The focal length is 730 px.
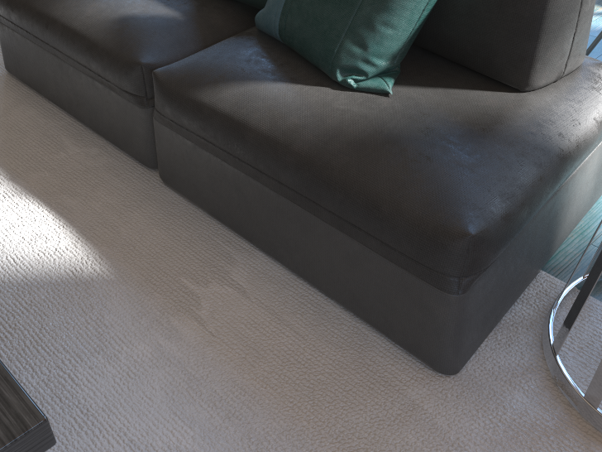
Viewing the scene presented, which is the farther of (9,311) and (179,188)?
(179,188)

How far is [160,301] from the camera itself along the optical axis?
5.68ft

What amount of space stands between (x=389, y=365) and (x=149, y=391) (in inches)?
20.1

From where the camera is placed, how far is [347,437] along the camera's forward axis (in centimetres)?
145

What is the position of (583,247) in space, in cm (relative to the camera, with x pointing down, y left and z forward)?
(5, -70, 187)

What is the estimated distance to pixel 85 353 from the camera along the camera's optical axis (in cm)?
161

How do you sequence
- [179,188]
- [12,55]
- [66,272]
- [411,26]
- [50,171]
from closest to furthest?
[411,26] < [66,272] < [179,188] < [50,171] < [12,55]

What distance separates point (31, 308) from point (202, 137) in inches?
23.0

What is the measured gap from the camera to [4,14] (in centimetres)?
245

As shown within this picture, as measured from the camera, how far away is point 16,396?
1.15m

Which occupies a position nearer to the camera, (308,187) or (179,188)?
(308,187)

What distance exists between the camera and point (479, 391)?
5.04 feet

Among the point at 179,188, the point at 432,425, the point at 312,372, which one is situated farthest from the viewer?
the point at 179,188

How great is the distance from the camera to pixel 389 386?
5.08 ft

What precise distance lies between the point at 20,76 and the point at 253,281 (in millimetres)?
1385

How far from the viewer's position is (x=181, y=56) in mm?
2035

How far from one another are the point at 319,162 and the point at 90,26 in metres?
0.99

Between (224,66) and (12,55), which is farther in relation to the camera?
(12,55)

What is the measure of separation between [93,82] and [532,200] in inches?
52.6

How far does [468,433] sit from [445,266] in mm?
330

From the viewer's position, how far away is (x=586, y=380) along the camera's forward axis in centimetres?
155

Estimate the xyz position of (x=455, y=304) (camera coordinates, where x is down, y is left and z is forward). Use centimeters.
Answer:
(15, -30, 145)

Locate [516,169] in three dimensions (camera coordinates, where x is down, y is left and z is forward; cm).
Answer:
(-12, -44, 153)
